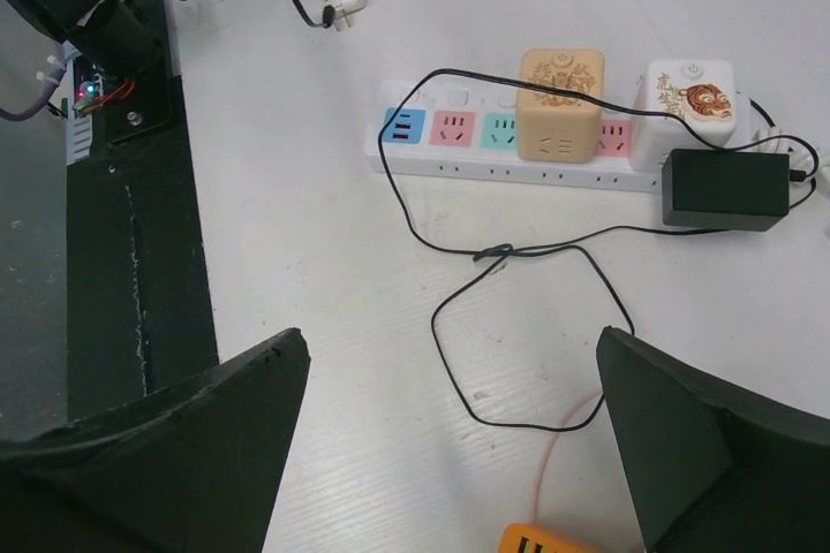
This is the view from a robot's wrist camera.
The black adapter is roughly 5.2 cm across.
The white cube at column 689, row 90 lies at a distance from the black adapter at column 726, row 188 of about 6.8 cm.
